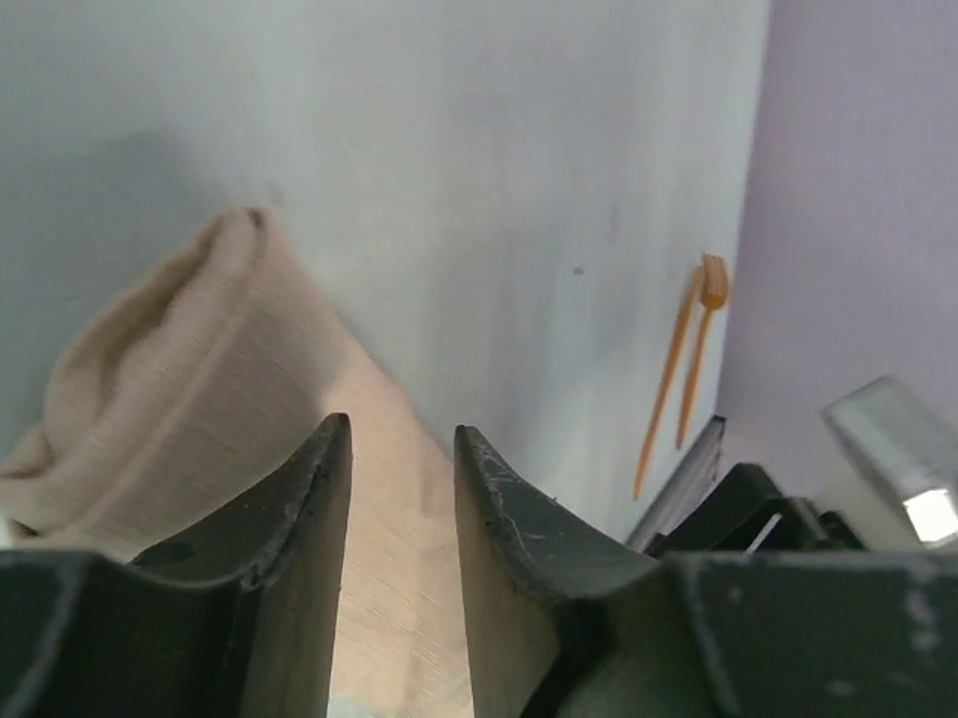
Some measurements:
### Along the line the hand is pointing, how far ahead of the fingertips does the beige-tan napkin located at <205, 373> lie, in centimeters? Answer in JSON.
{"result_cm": 1.8}

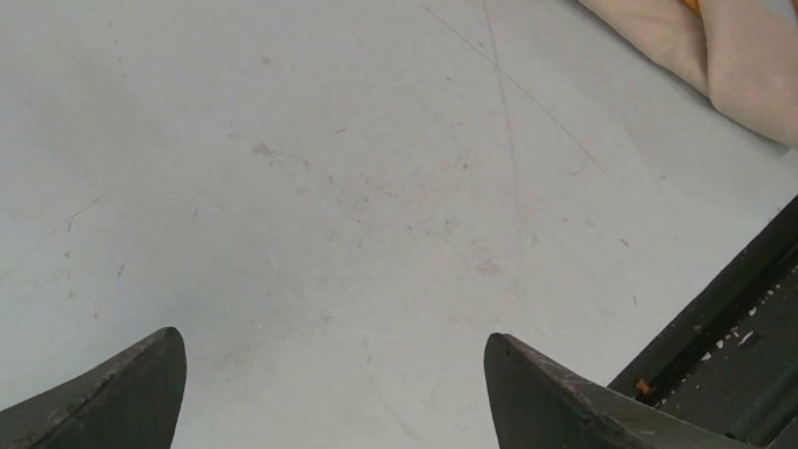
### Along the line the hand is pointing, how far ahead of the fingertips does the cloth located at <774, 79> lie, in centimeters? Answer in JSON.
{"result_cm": 27.9}

